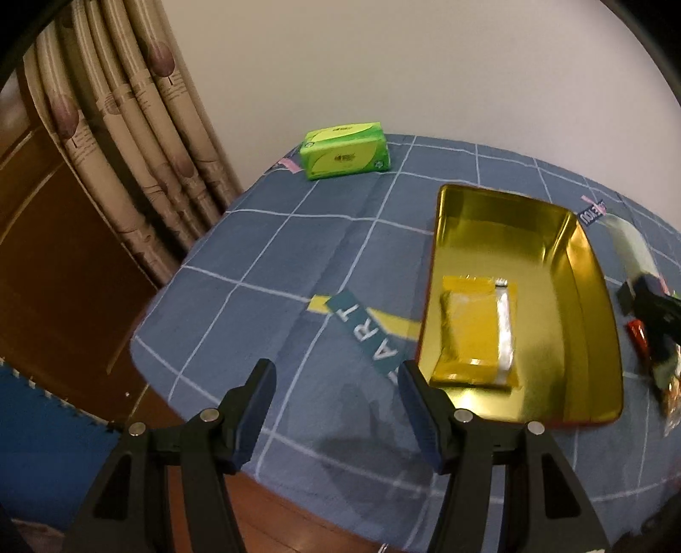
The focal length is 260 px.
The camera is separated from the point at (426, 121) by 42 cm.
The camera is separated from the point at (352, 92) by 44 cm.
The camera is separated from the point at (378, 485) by 15 cm.
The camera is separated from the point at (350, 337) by 22 cm.
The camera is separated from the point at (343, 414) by 18 cm.
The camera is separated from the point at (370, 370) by 20 cm.
